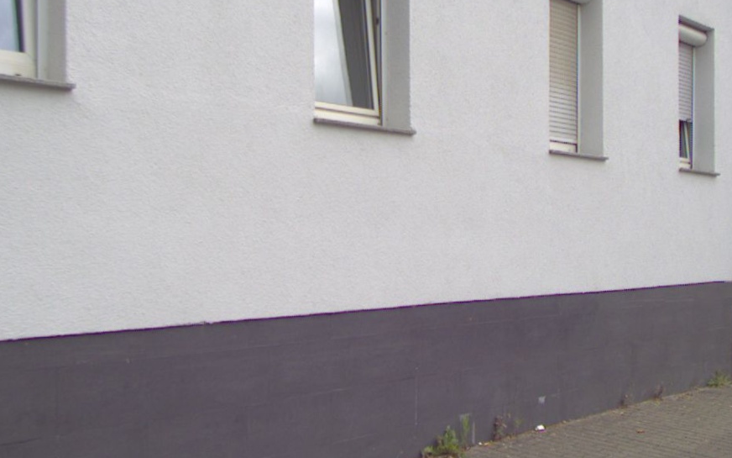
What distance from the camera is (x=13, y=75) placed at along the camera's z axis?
391 centimetres

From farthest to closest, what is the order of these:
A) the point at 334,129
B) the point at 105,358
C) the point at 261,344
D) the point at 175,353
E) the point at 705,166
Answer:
the point at 705,166 > the point at 334,129 > the point at 261,344 > the point at 175,353 > the point at 105,358

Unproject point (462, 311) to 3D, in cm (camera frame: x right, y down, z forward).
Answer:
(65, 54, 571)

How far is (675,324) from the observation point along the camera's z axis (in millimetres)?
7897

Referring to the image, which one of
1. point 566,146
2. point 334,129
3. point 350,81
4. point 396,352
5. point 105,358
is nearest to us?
point 105,358

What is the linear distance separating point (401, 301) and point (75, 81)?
2.42 meters

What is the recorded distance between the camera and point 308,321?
475 cm

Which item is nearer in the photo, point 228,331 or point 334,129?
point 228,331

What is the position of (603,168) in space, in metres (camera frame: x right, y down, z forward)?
(1.99, -0.49, 7.03)

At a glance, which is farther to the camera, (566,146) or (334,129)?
(566,146)

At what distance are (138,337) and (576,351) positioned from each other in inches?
154

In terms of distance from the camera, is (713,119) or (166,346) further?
(713,119)

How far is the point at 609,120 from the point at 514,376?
2.36m

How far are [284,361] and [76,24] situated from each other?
78.1 inches

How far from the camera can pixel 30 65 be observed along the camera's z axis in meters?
3.96

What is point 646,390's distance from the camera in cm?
748

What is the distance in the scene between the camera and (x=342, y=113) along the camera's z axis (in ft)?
17.4

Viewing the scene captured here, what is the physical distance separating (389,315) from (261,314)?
0.97 metres

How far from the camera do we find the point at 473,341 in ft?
19.0

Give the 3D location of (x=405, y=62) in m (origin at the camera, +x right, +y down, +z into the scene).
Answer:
(0.26, -1.03, 5.44)

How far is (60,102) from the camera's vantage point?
381 centimetres

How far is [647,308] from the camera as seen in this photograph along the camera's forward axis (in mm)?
7526

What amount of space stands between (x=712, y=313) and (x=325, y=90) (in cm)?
487
